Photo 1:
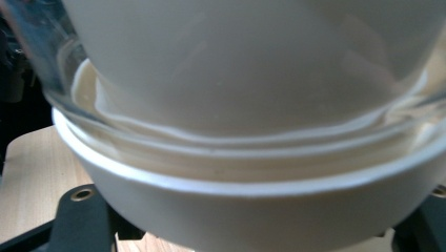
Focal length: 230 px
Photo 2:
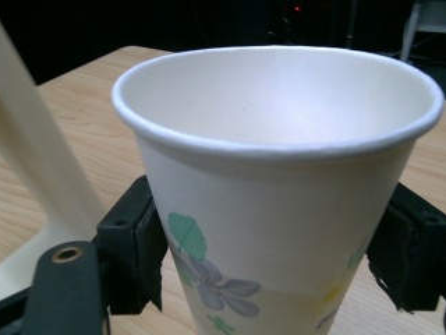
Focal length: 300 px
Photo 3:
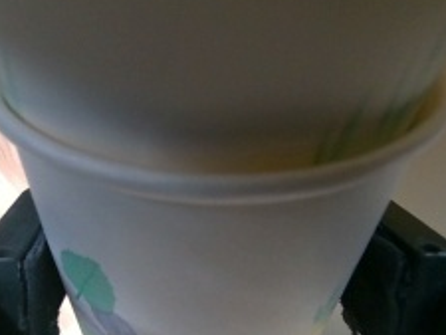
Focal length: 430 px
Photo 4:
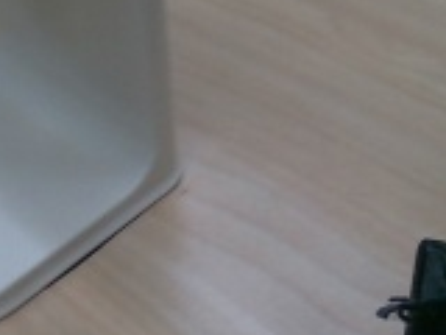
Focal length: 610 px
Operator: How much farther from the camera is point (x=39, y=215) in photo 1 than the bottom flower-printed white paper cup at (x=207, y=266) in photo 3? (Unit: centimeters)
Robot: 19 centimetres
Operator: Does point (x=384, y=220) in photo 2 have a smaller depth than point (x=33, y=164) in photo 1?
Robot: yep
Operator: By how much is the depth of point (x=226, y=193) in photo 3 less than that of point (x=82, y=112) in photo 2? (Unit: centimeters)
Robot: 40 centimetres
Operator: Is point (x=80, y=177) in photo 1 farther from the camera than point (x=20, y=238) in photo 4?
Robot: yep
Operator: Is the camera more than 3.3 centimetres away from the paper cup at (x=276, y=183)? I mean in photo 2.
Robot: yep
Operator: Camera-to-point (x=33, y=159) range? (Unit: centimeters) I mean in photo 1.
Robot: about 33 centimetres
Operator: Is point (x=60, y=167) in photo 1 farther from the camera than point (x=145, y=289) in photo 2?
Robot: yep
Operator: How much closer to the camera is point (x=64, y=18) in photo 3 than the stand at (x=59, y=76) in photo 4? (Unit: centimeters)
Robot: 18 centimetres
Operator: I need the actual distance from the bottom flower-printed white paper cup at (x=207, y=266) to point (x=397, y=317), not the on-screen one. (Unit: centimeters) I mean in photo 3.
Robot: about 4 centimetres
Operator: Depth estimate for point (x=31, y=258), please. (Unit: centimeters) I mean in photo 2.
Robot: about 24 centimetres
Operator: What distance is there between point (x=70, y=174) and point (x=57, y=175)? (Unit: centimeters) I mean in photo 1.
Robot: about 2 centimetres
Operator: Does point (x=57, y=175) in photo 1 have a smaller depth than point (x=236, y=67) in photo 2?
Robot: nope
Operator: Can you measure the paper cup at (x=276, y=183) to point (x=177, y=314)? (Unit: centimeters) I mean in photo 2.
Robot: about 19 centimetres
